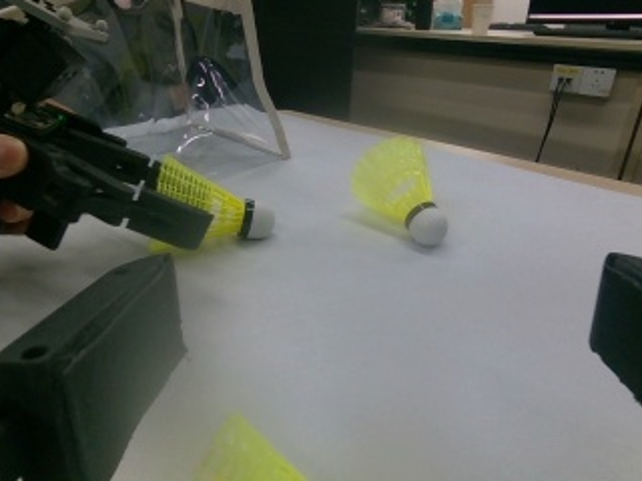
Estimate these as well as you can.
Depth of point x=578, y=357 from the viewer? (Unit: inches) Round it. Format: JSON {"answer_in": 8}
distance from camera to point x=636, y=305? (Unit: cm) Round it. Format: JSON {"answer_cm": 8}
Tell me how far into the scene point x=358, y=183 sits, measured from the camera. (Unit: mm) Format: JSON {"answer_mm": 327}
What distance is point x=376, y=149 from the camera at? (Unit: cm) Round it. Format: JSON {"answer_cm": 32}
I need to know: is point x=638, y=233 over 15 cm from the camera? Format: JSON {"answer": true}
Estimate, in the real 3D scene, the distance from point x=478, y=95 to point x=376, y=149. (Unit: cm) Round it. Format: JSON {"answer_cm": 139}
